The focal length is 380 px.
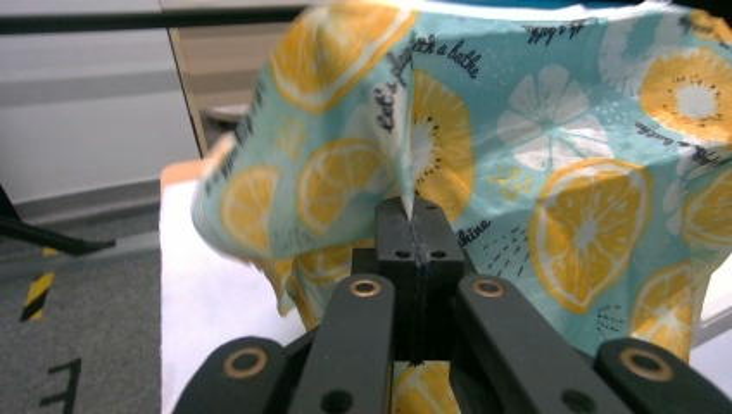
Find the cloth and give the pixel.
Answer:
[560, 173]

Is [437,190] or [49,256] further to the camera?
[49,256]

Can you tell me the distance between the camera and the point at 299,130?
0.385 ft

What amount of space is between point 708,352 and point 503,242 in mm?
301

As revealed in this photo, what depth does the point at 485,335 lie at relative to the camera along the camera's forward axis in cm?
6.0

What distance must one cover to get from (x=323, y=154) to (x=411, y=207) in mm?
34

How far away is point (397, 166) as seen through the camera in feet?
0.33

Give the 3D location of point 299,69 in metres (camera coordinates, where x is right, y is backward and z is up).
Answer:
(-0.020, -0.109, 0.040)

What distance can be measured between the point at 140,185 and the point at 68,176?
0.740 feet

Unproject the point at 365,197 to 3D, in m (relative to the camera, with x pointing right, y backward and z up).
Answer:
(0.000, -0.119, 0.003)

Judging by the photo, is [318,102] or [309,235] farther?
[309,235]

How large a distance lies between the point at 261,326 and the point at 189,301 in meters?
0.08

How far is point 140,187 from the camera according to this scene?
1457 mm

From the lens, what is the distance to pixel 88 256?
3.999 feet

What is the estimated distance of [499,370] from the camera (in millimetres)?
55

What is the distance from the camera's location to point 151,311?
1056 mm

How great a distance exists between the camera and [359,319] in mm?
61

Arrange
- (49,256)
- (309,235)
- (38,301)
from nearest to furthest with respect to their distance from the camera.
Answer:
(309,235), (38,301), (49,256)
